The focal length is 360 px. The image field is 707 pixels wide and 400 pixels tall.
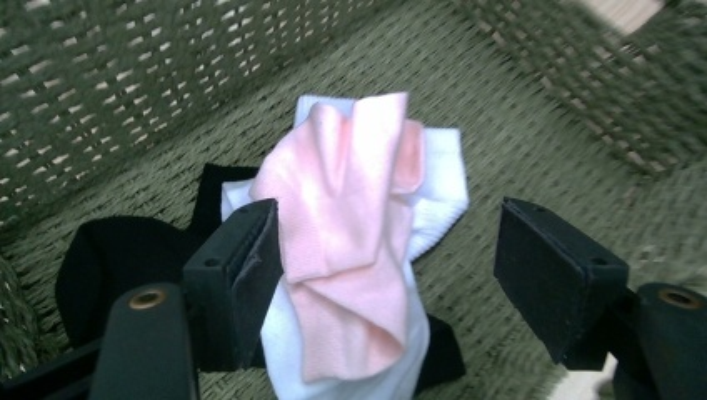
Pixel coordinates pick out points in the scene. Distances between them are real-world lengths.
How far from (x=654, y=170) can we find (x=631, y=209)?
0.04 meters

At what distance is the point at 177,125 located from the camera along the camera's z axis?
24.6cm

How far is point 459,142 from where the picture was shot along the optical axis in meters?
0.26

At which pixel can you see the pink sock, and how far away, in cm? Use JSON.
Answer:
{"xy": [350, 242], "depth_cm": 17.1}

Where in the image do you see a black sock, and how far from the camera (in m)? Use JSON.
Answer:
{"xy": [117, 257], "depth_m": 0.197}

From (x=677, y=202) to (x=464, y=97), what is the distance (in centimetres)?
14.9

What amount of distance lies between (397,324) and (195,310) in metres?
0.11

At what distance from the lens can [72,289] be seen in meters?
0.19

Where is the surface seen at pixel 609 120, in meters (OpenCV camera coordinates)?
(0.191, -0.059, 0.268)

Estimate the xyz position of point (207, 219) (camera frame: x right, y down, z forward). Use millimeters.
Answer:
(-87, 11, 214)

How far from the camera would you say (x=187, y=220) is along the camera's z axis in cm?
22.4

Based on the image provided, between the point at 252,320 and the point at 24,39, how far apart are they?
0.543 feet

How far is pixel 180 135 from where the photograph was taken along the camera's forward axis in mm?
244

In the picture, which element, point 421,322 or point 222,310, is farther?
point 421,322

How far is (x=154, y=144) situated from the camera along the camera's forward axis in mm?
241

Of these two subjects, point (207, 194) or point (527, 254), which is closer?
point (527, 254)

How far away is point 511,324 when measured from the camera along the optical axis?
224mm

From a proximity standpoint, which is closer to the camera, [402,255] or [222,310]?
[222,310]

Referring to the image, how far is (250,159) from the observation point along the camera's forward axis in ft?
0.80

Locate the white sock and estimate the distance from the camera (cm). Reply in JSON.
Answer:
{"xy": [437, 204], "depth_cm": 22.4}
